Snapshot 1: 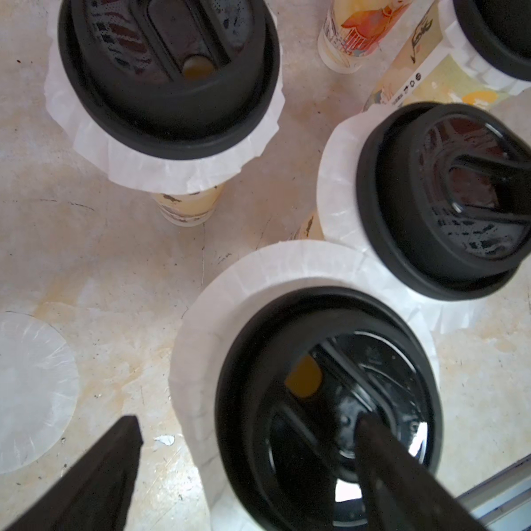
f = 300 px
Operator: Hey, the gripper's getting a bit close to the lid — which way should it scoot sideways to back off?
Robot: Right.
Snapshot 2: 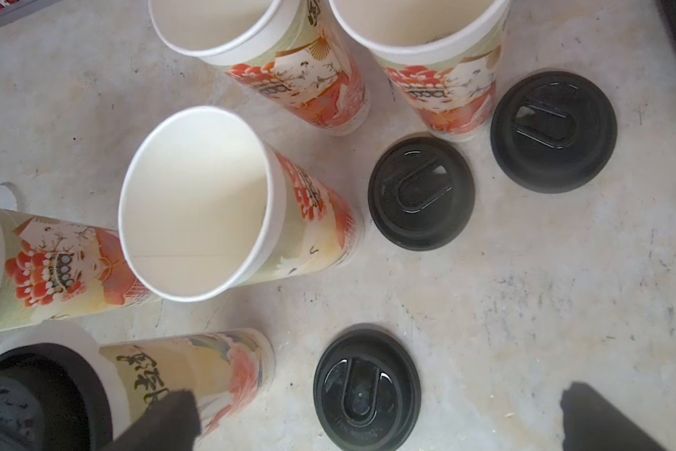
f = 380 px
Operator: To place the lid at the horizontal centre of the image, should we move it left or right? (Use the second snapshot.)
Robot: Left.
